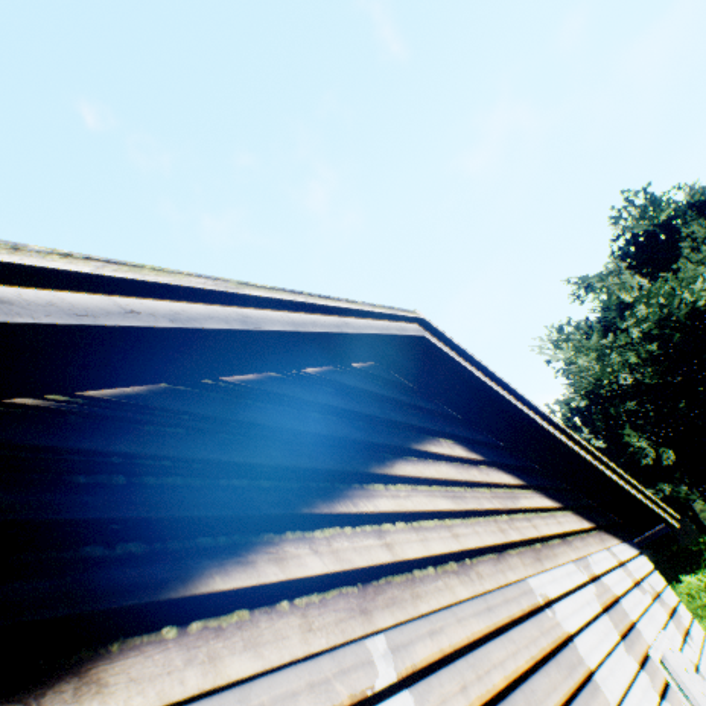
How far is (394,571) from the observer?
2.53 meters

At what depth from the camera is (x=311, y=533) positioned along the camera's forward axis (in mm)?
2271

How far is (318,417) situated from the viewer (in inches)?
122

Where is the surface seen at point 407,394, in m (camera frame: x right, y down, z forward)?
(0.50, 0.41, 4.59)

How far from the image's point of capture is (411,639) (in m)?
2.25

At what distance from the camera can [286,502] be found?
2.30m

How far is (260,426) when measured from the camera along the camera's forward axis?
8.46ft

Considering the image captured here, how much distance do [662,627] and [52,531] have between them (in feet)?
20.8

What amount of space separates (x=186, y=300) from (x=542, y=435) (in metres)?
5.09

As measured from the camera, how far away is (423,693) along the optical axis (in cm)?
206

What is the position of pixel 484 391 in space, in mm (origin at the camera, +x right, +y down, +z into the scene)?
(1337, 414, 4986)

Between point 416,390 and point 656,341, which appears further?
point 656,341

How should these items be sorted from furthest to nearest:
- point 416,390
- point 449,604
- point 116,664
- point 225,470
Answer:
point 416,390, point 449,604, point 225,470, point 116,664

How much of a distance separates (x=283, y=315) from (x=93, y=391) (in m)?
0.94

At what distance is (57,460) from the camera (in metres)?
1.61

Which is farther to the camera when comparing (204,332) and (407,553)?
(407,553)

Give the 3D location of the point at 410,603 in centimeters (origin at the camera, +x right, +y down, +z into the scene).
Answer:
(29, 129, 243)

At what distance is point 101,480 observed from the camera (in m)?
1.68

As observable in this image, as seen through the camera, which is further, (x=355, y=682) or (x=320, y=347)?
(x=320, y=347)

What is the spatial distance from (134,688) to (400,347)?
358 centimetres

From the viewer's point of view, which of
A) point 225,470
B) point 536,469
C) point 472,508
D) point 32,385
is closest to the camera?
point 32,385

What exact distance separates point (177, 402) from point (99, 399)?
0.38 metres

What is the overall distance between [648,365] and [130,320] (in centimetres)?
6244
